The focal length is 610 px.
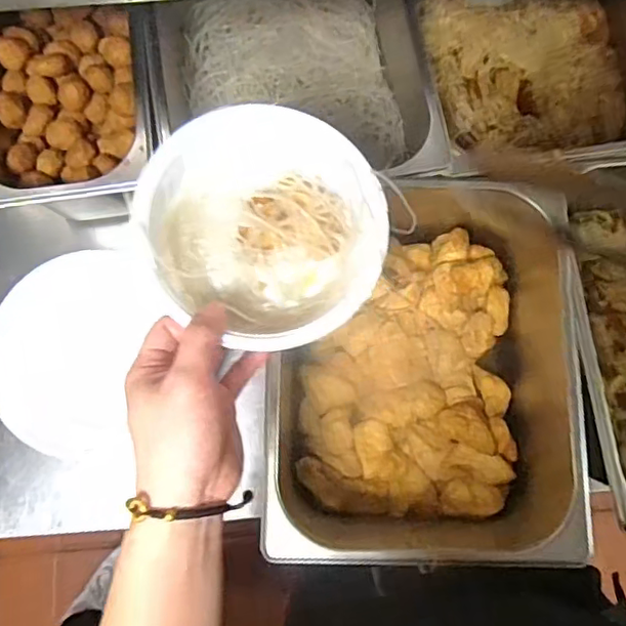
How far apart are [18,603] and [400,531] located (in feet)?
2.781

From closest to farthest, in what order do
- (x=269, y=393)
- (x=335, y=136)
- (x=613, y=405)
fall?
(x=335, y=136) < (x=269, y=393) < (x=613, y=405)

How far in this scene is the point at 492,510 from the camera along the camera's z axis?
1.878 ft

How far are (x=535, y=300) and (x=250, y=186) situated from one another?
1.008 ft

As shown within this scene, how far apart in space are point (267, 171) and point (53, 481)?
40.7cm

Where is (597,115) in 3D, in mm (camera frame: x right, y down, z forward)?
(299, -208, 622)

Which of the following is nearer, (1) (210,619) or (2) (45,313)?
(1) (210,619)

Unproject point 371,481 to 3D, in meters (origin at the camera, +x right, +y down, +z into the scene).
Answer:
(0.056, 0.158, 0.588)

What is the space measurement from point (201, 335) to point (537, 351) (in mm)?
359

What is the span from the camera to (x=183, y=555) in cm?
34.2

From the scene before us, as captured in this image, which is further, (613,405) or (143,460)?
(613,405)

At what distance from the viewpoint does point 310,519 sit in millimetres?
588

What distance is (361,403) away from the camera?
24.34 inches

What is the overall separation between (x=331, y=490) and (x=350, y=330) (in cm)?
15.7

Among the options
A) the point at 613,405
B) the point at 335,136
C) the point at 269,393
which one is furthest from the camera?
the point at 613,405

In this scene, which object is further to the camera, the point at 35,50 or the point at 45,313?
the point at 35,50

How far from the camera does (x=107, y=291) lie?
551mm

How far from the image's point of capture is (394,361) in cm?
62.6

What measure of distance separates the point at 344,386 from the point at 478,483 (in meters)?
0.155

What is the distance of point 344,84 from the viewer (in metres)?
0.654

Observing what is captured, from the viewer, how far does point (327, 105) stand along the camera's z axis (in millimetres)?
646

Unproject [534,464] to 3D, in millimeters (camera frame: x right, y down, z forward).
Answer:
(206, 140, 574)

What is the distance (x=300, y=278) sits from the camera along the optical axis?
0.458 m
